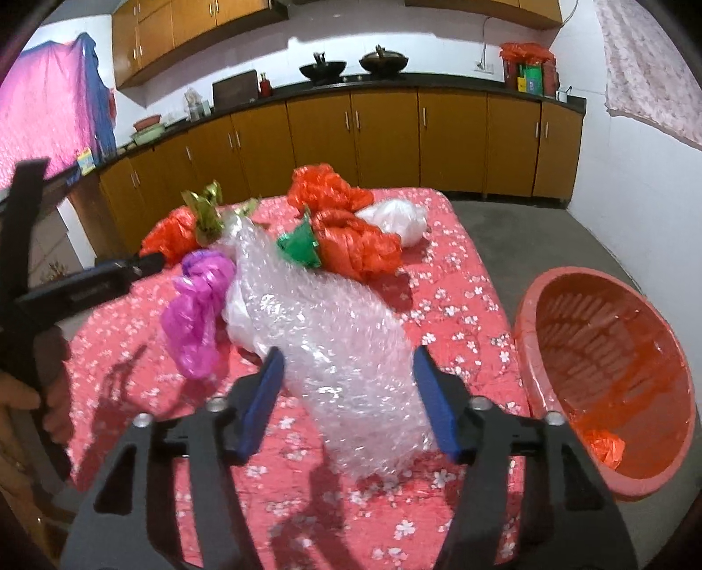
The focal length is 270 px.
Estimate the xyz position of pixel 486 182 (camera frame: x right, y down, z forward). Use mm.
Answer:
(862, -655, 1455)

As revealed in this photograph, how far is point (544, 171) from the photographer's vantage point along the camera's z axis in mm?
1303

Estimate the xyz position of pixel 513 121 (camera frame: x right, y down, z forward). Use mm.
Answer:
(972, -975, 1156)

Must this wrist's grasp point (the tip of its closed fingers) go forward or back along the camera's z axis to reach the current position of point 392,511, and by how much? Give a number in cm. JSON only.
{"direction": "back", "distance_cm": 2.2}

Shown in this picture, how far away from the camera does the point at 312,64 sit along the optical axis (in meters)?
1.220

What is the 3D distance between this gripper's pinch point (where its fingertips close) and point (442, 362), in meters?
0.087

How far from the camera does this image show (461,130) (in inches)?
50.11

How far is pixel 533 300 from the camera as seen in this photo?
208 mm

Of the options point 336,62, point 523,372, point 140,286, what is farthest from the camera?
point 336,62

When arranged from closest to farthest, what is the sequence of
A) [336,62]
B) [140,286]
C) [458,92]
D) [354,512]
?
[354,512], [140,286], [458,92], [336,62]

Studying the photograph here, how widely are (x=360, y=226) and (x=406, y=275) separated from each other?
0.067 m

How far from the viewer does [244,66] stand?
1498mm

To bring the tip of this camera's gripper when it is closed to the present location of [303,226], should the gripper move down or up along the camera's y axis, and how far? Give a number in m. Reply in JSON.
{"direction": "up", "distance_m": 0.093}

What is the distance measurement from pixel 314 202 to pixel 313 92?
51.50 inches

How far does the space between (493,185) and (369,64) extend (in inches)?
43.37

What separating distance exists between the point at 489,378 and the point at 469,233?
1260mm

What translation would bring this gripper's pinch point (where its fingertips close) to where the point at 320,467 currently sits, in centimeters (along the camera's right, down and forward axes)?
(-1.8, 7.1, 0.3)

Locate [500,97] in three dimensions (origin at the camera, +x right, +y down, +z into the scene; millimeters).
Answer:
(868, -1082, 1085)

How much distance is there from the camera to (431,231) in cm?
32.9

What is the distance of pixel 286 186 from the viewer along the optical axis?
5.367 feet

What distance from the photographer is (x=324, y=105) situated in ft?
4.203

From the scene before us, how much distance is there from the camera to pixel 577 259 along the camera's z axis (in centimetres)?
101.8

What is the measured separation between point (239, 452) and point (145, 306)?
1.045 feet

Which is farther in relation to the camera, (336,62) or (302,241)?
(336,62)

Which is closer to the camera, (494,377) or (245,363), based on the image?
(494,377)

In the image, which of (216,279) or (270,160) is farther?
(270,160)

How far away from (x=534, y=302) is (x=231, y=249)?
1.043ft
